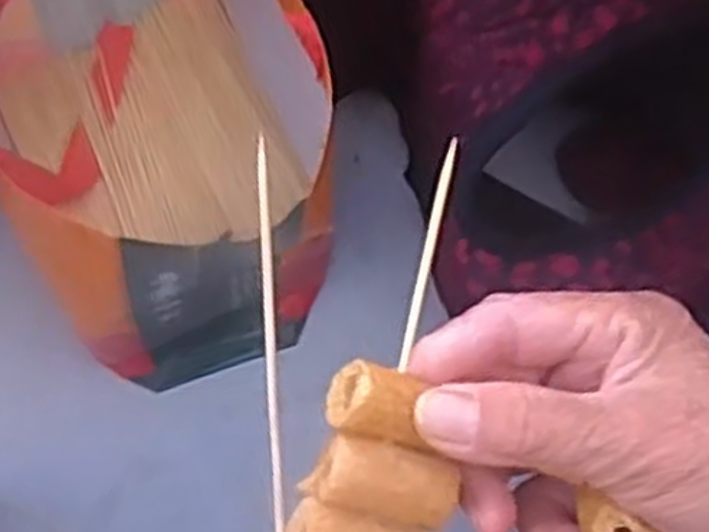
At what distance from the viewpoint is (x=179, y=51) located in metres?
0.82

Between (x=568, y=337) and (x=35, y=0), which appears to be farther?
(x=35, y=0)

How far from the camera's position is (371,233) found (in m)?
0.89

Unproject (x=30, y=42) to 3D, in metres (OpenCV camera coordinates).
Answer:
(-0.251, -0.174, 0.808)

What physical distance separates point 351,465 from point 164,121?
0.55 meters

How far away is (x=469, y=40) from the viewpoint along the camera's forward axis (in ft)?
1.78

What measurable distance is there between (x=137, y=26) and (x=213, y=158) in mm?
124

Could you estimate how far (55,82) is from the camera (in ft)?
2.70

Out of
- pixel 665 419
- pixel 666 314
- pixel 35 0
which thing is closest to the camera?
pixel 665 419

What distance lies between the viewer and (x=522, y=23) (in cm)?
53.9

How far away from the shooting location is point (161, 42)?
2.705ft

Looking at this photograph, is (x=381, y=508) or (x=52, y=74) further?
(x=52, y=74)

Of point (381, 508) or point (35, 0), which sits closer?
point (381, 508)

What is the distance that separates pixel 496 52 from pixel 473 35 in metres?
0.01

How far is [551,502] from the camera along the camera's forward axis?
0.33m

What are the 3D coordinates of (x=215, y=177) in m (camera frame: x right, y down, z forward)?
(-0.106, -0.067, 0.803)

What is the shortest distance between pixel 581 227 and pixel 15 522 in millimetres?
520

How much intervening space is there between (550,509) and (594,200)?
616 mm

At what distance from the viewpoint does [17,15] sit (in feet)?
2.60

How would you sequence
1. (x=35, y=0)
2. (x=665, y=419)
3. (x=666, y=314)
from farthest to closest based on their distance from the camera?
(x=35, y=0) > (x=666, y=314) > (x=665, y=419)

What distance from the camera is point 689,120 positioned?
0.84 meters

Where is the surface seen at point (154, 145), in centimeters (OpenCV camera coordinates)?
(-15.2, -9.1, 80.2)

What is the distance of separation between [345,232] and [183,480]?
0.25 meters
